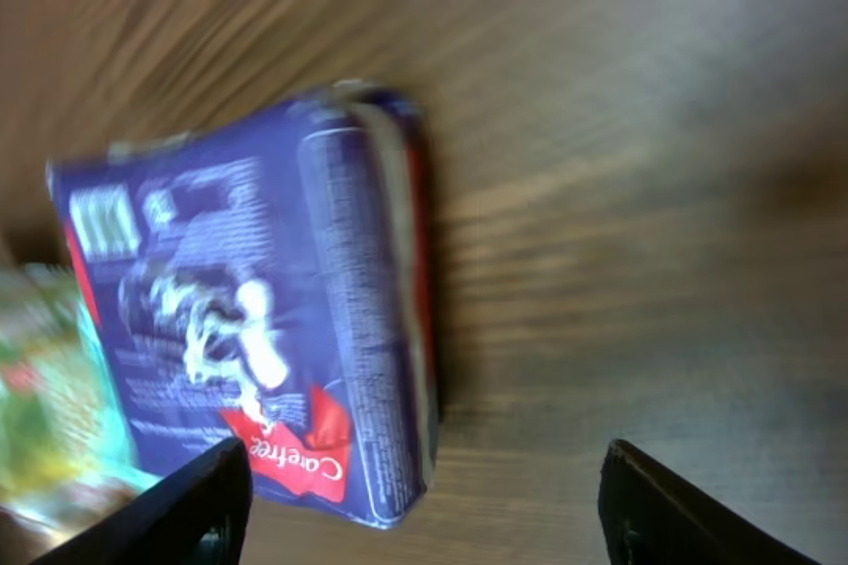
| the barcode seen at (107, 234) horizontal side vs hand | Left |
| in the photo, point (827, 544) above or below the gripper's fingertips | Below |
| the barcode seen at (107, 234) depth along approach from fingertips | 0.08 m |
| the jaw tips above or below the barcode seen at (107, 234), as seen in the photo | Below |
